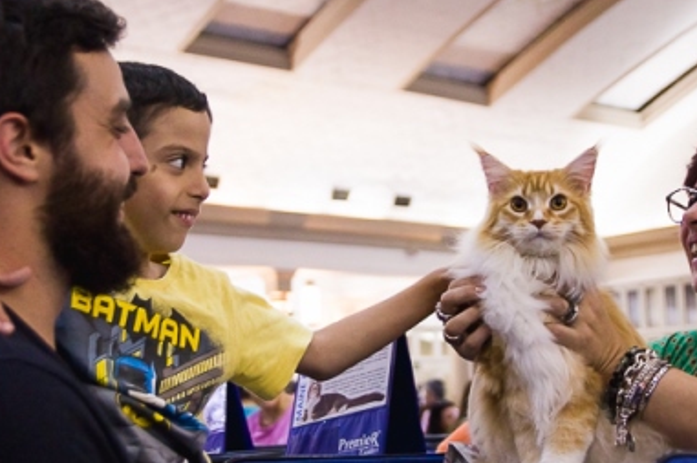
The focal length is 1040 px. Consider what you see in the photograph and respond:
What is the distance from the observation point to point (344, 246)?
1431cm

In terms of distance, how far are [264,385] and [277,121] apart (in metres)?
10.7

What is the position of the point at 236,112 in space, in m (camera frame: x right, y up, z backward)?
(-1.32, 1.40, -12.29)

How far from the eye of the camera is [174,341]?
1839 millimetres

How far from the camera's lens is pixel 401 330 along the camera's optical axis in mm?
2148

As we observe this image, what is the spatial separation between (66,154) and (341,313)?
634 inches

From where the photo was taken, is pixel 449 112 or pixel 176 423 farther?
pixel 449 112

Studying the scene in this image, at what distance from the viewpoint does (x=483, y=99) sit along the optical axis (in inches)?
534

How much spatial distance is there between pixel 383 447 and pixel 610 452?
744 millimetres

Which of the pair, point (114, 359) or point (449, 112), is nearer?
point (114, 359)

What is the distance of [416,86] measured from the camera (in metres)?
12.9

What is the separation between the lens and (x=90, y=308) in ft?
5.74

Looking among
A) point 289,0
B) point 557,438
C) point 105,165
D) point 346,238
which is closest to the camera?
point 105,165

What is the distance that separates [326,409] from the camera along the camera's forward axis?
269 centimetres

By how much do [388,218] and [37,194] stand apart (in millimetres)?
13130

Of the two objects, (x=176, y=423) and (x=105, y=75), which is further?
(x=176, y=423)

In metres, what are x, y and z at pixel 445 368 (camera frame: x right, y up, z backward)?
(1.58, -2.23, -16.95)

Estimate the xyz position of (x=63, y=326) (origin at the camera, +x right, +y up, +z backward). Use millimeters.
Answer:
(-463, -154, -1678)

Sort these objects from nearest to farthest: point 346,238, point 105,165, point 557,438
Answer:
point 105,165 → point 557,438 → point 346,238

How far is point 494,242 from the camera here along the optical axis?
1985 millimetres

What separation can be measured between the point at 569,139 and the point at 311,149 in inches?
148

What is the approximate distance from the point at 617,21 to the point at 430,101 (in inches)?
94.4

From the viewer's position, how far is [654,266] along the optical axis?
14.6 m
